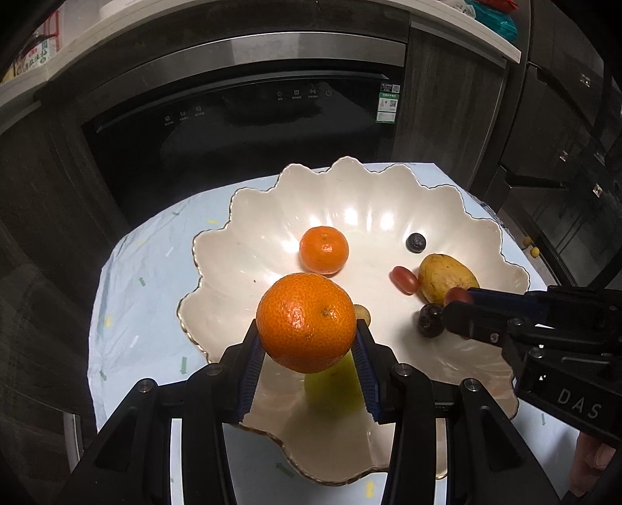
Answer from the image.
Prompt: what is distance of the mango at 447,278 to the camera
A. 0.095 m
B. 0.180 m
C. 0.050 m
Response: B. 0.180 m

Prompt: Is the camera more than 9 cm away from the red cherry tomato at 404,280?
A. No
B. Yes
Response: B. Yes

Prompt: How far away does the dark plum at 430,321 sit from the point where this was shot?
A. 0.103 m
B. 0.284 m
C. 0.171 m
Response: C. 0.171 m

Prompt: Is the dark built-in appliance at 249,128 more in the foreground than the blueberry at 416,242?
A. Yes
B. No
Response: B. No

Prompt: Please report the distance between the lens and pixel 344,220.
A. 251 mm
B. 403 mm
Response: A. 251 mm

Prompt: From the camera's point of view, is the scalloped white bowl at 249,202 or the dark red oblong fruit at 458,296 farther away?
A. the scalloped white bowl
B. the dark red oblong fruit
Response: A. the scalloped white bowl

